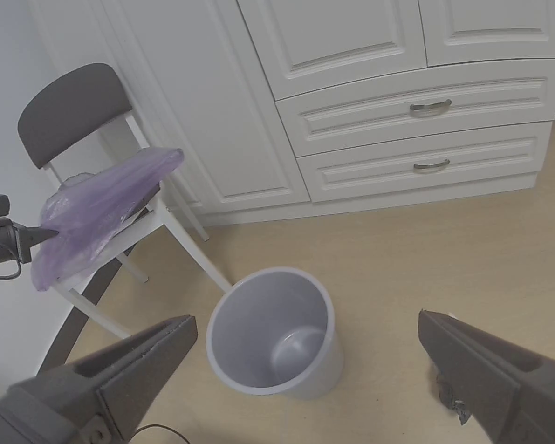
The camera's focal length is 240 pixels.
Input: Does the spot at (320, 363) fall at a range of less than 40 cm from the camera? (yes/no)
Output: Yes
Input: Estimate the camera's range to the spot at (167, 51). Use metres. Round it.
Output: 0.55 m
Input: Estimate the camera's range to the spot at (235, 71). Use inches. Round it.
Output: 22 in
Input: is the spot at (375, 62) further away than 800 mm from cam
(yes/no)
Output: No
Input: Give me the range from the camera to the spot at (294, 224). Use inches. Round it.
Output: 36 in
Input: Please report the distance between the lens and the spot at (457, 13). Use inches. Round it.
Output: 13 in
